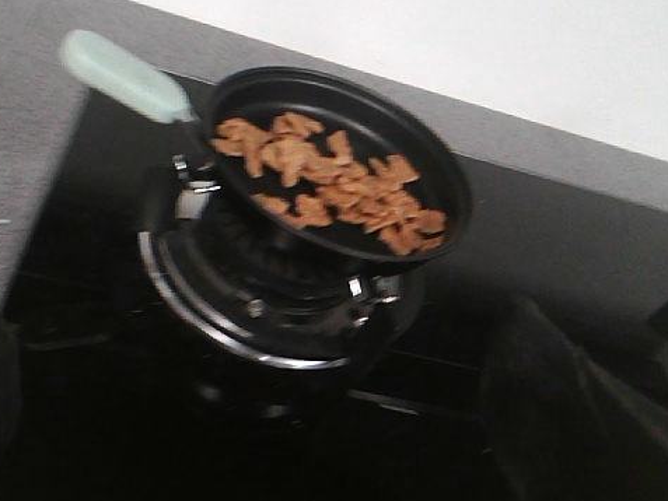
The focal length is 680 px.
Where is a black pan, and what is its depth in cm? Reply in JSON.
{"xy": [380, 129], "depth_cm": 45.1}
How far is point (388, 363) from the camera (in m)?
0.404
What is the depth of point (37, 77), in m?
0.493
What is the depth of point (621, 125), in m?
0.706
